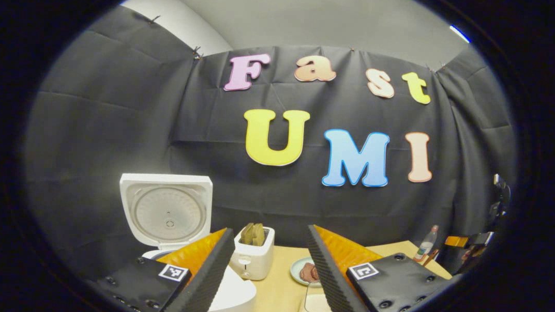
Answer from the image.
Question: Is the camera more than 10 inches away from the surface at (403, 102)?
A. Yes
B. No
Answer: A. Yes

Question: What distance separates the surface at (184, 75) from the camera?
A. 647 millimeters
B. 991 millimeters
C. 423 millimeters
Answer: B. 991 millimeters

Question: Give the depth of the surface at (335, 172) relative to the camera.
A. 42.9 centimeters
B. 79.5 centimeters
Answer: B. 79.5 centimeters

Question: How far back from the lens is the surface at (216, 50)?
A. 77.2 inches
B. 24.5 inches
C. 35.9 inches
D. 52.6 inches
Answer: A. 77.2 inches

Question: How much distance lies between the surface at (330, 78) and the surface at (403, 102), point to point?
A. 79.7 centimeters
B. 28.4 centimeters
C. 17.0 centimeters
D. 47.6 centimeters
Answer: D. 47.6 centimeters

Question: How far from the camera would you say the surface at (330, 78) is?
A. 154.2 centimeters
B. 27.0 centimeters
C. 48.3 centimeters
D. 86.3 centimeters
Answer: D. 86.3 centimeters

